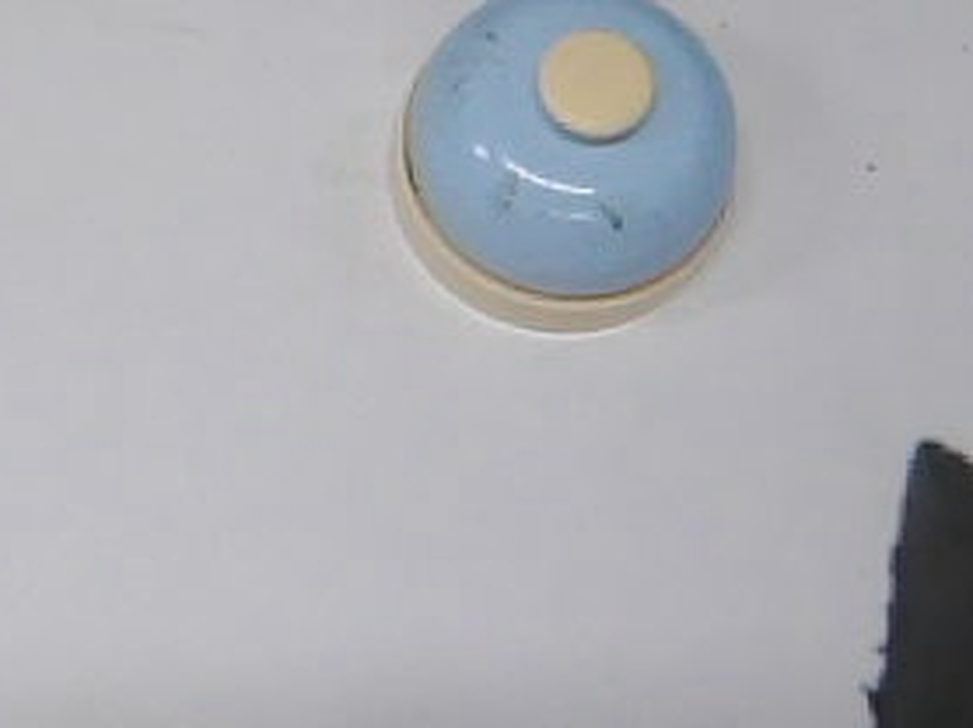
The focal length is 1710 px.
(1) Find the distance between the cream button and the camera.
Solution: The camera sees the cream button at a depth of 29.1 centimetres.
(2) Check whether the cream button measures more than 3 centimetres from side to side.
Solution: no
